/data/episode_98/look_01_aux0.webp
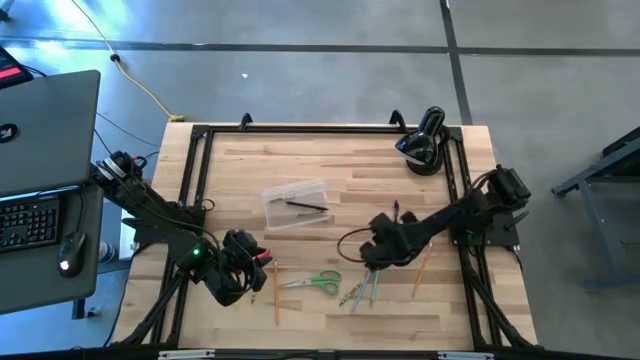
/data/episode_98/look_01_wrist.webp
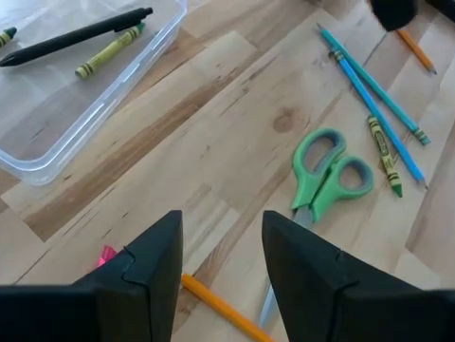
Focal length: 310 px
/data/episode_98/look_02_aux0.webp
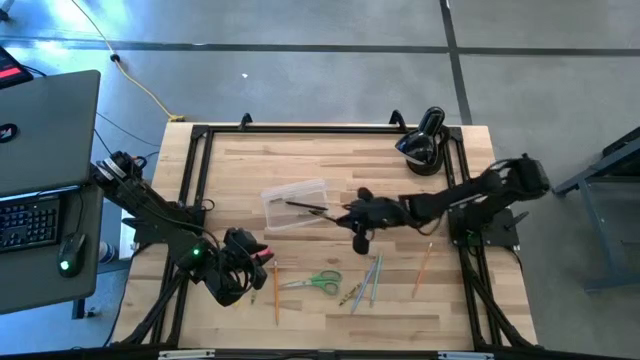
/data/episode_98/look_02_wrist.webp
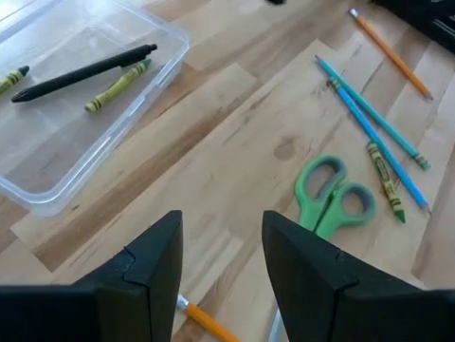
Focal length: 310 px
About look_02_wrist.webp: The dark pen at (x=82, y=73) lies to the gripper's left.
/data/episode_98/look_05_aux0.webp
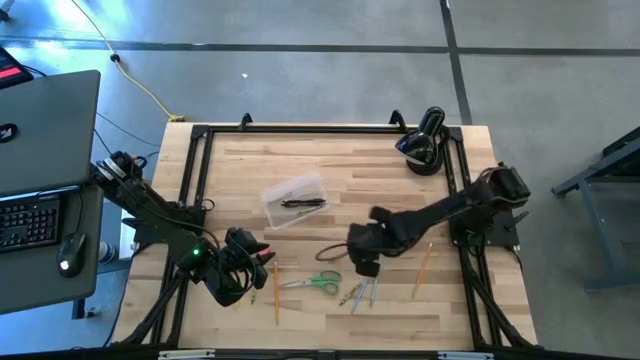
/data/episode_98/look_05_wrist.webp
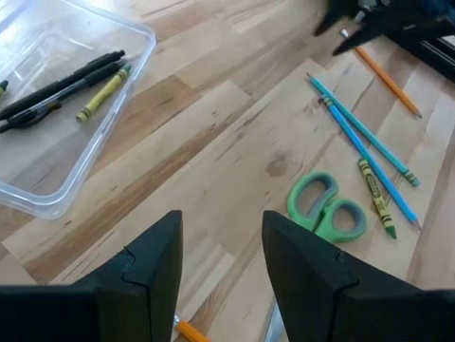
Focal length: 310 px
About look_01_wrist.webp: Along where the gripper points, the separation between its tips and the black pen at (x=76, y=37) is 0.192 meters.
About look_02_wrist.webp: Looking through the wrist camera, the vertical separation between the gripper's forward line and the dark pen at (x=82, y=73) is 0.046 meters up.
